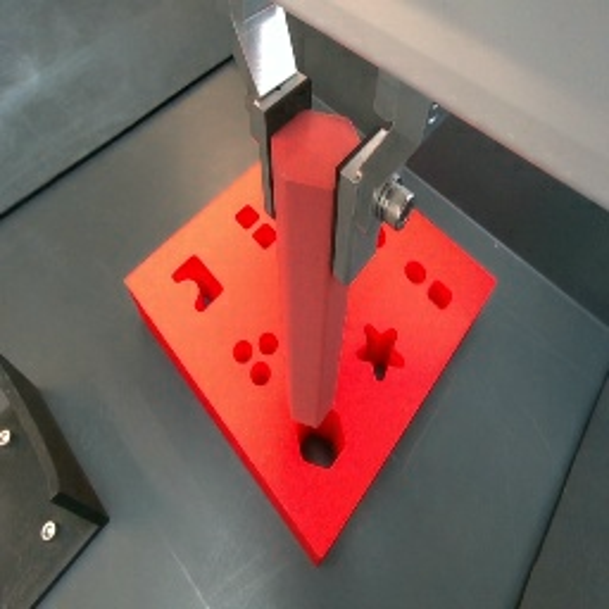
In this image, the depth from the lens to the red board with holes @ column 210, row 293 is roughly 13.6 in.
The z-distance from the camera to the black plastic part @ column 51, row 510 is 11.0 in.
